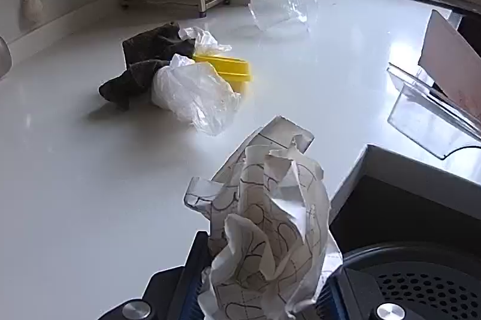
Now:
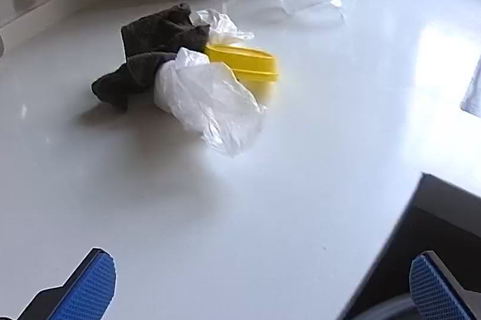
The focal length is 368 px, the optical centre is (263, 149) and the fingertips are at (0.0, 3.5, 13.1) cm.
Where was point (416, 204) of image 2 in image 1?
[365, 172]
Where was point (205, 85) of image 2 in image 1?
[195, 79]
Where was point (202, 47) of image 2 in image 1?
[190, 55]
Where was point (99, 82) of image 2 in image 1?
[105, 85]
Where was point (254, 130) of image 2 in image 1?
[232, 112]
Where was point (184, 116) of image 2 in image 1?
[178, 107]
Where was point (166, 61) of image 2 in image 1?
[162, 67]
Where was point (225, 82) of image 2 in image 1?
[210, 76]
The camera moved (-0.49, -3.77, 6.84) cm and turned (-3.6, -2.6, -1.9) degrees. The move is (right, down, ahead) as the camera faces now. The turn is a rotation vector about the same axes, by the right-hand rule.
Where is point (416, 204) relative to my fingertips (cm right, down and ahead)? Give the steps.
Same point in image 1: (365, 172)
Lens distortion: too large to triangulate
Estimated depth ≈ 26.8 cm
Right of the camera ≈ 11.9 cm
Down from the camera ≈ 4.3 cm
From the fingertips = (right, down, depth) − fingertips = (11.9, 4.3, 26.8) − (0.0, 3.5, 13.1) = (11.9, 0.8, 13.7) cm
Would the fingertips close on that exact spot? no
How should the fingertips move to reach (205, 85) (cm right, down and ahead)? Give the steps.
Same point in image 1: (195, 79)
Lens distortion: small
Corrected for the turn = (195, 79) rotated by (3.6, 2.6, 1.9) degrees = (214, 53)
Disparity in y = 53 − 85 = -32 px
Pixels from centre = 53 − 149 = -96 px
Depth = (focal length × move down − pixels from centre × move ahead) ÷ disparity = (368 × (-3.77) − (-96) × 6.84) ÷ (-32) = (-1387.36 − (-656.64)) ÷ (-32) = -730.72 ÷ (-32) = 22.8 cm
Right of the camera = (x − centre x) × depth ÷ focal length = (205 − 263) × 22.8 ÷ 368 = -3.6 cm
Down from the camera = (y − centre y) × depth ÷ focal length = (85 − 149) × 22.8 ÷ 368 = -4.0 cm
From the fingertips = (right, down, depth) − fingertips = (-3.6, -4.0, 22.8) − (0.0, 3.5, 13.1) = (-3.6, -7.5, 9.7) cm
Would the fingertips close on that exact spot? no
